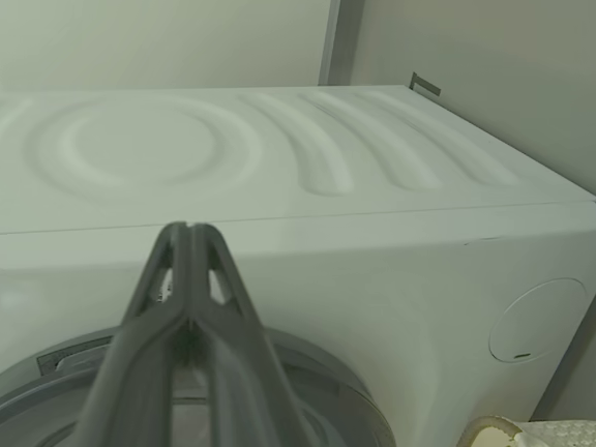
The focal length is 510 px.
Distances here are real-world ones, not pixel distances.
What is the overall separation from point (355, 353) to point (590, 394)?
0.921 feet

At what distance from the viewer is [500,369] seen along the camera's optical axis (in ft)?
1.834

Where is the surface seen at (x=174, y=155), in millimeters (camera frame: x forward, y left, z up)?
(528, 131, 72)

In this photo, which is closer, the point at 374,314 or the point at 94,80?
the point at 374,314

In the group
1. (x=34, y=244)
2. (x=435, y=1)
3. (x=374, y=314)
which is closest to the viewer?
(x=34, y=244)

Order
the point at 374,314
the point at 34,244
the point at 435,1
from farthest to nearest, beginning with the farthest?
the point at 435,1
the point at 374,314
the point at 34,244

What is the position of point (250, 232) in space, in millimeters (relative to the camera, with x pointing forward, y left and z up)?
(424, 40, -7)

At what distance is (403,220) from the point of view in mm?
473

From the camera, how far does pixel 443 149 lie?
0.618 metres

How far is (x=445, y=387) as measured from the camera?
0.548 m

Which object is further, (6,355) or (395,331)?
(395,331)

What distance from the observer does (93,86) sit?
833 mm

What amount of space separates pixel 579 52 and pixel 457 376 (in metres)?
0.364

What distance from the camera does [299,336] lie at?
45.0 centimetres

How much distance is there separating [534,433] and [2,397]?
1.496 feet

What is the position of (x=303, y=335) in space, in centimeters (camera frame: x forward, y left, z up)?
(45.1, -0.2, -9.4)

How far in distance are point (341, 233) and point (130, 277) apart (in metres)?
0.175

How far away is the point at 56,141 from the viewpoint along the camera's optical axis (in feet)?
1.688

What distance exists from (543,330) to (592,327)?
9.0 cm

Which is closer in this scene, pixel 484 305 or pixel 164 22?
pixel 484 305

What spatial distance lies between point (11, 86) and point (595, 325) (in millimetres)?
871

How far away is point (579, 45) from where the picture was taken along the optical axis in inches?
23.94

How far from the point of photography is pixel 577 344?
0.622 m
